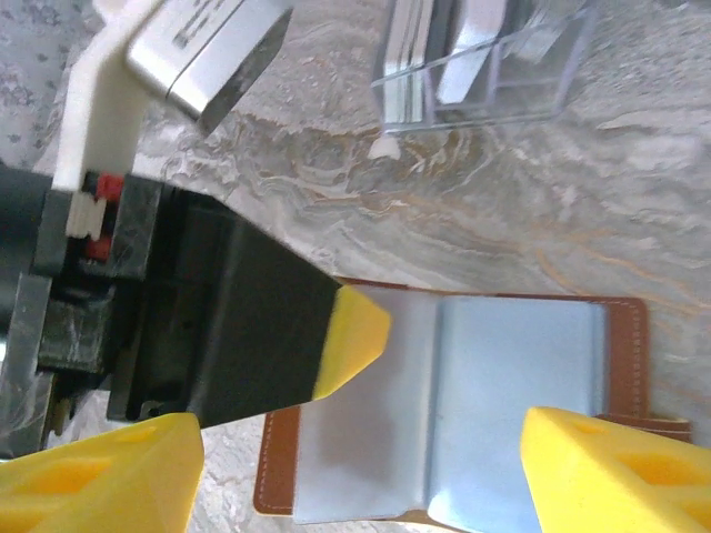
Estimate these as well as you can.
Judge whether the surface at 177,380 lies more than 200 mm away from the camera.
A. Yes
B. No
B.
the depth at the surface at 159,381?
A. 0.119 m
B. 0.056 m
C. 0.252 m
A.
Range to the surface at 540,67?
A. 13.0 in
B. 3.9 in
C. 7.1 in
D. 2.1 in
C.
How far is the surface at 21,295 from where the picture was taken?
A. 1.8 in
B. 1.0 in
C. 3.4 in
C.
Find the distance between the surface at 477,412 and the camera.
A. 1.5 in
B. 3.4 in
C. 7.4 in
C.
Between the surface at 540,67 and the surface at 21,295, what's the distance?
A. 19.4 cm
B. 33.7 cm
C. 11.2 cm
A.
